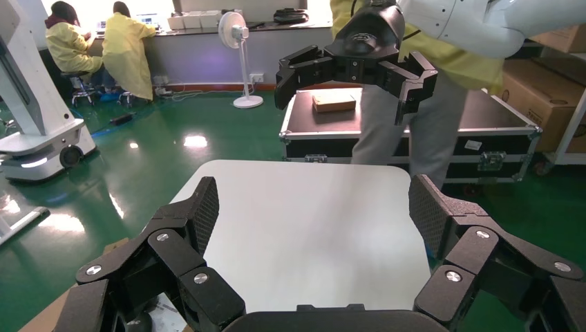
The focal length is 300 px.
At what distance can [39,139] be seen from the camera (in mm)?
2185

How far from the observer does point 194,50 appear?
3491mm

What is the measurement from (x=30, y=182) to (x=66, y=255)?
3.236ft

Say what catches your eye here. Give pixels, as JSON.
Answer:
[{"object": "black flight case", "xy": [408, 132]}]

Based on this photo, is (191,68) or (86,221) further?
(191,68)

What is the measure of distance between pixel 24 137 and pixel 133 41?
1559mm

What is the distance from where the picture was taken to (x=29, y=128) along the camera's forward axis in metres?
2.196

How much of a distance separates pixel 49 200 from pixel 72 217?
0.315 m

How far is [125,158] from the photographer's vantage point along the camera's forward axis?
244.2 centimetres

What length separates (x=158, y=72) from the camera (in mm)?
3705

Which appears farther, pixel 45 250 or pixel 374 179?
pixel 45 250

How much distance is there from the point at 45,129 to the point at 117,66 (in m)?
1.359

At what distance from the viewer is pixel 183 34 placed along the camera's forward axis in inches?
130.64

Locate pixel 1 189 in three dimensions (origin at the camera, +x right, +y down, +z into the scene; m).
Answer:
(-2.043, 0.141, 2.083)

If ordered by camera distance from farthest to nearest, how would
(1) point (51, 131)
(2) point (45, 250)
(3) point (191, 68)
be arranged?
(3) point (191, 68) > (1) point (51, 131) > (2) point (45, 250)

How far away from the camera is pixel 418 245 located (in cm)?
58.8

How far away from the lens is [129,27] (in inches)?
125.45

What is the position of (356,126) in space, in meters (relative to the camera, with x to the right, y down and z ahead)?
(0.336, -0.230, 1.619)
